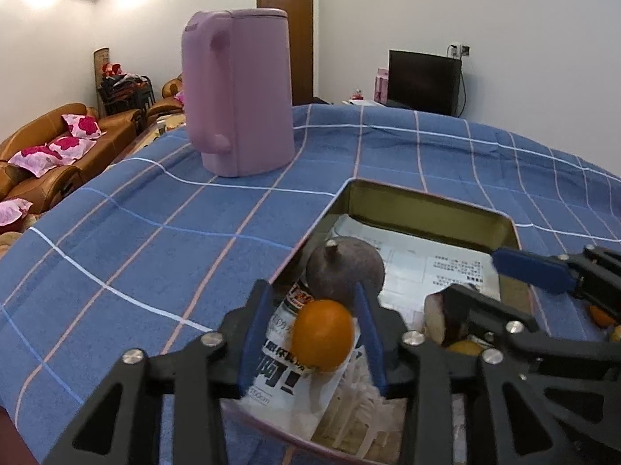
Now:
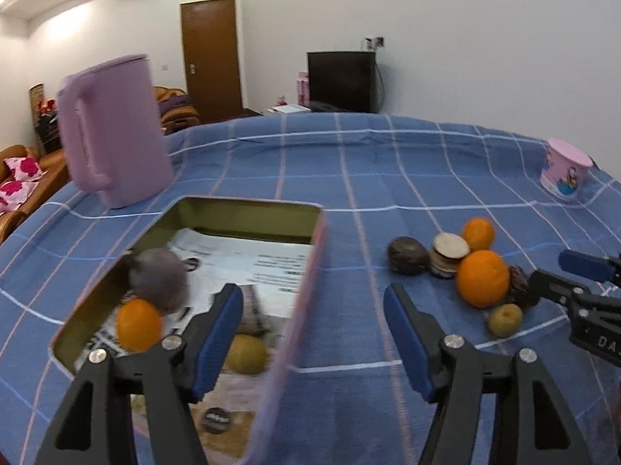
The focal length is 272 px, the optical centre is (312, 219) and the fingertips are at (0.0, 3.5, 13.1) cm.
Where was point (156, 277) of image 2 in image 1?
[361, 275]
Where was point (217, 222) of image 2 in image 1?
[383, 213]
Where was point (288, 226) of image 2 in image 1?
[466, 229]
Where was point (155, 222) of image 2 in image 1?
[332, 204]
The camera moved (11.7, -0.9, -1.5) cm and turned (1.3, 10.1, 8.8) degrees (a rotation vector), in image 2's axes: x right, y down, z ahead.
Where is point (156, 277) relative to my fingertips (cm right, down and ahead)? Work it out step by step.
Same point in image 1: (361, 275)
Lens distortion: too large to triangulate
Depth by eye ≈ 16.5 cm
Right of the camera ≈ -10.9 cm
Down from the camera ≈ 4.1 cm
From the fingertips = (right, down, depth) − fingertips = (-10.9, 4.1, 16.5) − (0.0, 3.5, 13.1) = (-10.9, 0.6, 3.4) cm
Between the fingers? no
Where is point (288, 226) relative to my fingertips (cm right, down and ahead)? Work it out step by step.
Same point in image 1: (466, 229)
Lens distortion: too large to triangulate
Depth by eye ≈ 24.3 cm
Right of the camera = (x − centre x) × depth ÷ focal length = (288 − 312) × 24.3 ÷ 272 = -2.1 cm
Down from the camera = (y − centre y) × depth ÷ focal length = (226 − 219) × 24.3 ÷ 272 = 0.6 cm
From the fingertips = (right, down, depth) − fingertips = (-2.1, 0.6, 24.3) − (0.0, 3.5, 13.1) = (-2.1, -2.9, 11.2) cm
Between the fingers? no
